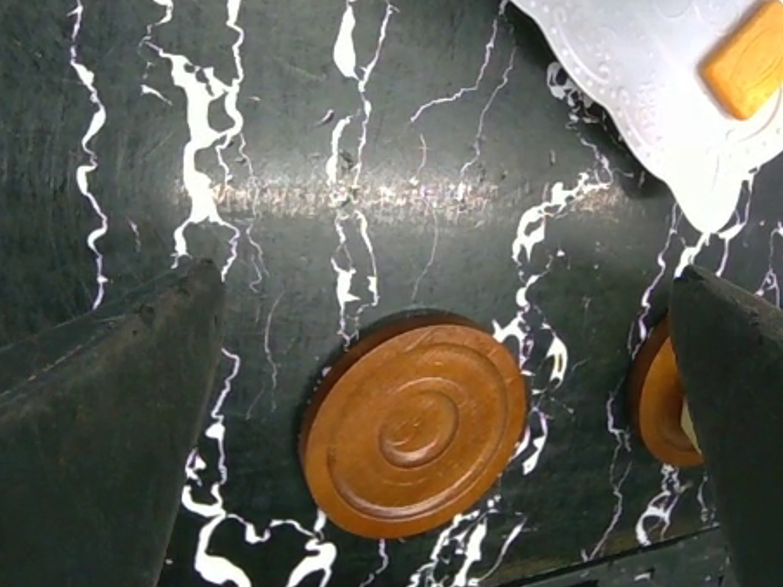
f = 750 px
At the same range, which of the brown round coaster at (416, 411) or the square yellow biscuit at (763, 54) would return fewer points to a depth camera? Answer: the square yellow biscuit
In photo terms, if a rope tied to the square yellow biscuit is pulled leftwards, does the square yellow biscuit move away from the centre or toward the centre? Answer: toward the centre
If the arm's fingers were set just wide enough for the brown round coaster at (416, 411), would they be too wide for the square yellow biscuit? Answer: yes
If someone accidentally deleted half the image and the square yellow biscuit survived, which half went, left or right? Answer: left
